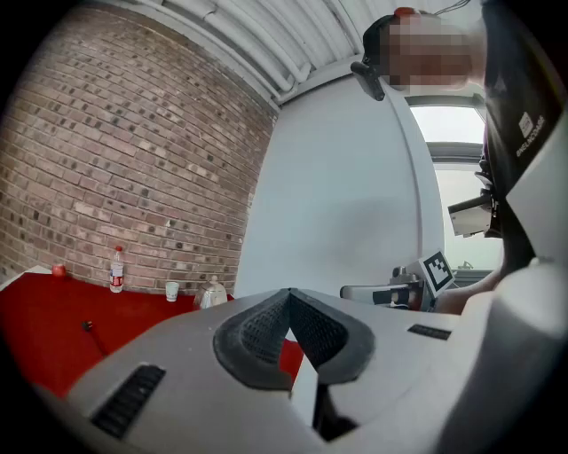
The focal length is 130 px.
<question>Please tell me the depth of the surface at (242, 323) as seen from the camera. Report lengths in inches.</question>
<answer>2.4 in</answer>
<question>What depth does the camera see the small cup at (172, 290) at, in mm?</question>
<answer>515 mm</answer>
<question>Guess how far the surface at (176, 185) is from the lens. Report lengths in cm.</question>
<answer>60.6 cm</answer>
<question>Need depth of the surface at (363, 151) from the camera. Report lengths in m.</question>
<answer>0.633 m</answer>
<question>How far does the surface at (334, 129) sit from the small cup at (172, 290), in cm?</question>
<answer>135.1 cm</answer>
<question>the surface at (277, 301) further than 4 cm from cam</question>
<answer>yes</answer>
